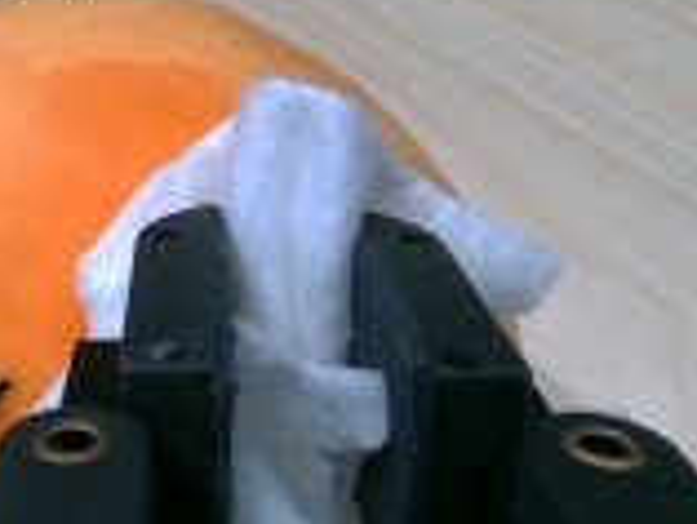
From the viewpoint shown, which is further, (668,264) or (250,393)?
(668,264)

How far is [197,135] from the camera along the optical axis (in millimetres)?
127

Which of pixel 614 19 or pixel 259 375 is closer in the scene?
pixel 259 375

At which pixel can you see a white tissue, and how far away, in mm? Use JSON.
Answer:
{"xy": [290, 206], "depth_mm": 105}

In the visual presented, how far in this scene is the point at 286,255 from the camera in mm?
99

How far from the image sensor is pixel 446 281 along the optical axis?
90 millimetres

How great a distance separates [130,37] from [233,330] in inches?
2.67

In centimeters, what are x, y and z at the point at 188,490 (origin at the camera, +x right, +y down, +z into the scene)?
(-1.2, 1.7, 7.2)

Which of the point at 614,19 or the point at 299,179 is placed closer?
the point at 299,179

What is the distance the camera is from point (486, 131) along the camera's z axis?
276 mm

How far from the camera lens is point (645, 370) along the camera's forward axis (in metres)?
0.23

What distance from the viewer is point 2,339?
108 mm

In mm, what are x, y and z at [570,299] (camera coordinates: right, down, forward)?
(51, 9, 239)

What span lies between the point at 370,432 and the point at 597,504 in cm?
2.4

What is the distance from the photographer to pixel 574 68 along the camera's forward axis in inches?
11.41

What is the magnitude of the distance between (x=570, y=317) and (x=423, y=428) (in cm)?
16.7

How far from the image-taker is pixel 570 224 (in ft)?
0.83

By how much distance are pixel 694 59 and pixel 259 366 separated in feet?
0.78
